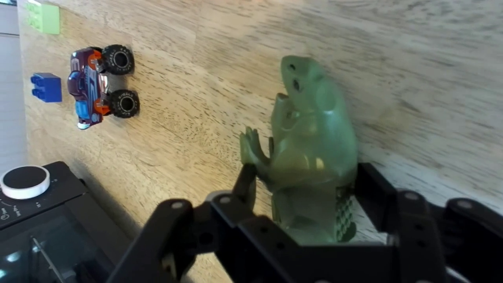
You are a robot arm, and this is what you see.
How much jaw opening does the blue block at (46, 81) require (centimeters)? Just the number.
3.7
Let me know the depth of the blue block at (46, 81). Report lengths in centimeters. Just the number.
36.5
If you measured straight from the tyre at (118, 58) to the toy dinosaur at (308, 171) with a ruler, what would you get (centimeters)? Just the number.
21.6
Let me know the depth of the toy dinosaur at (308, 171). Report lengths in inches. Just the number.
5.6
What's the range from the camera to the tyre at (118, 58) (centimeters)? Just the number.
26.5
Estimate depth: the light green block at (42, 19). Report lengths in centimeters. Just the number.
33.5
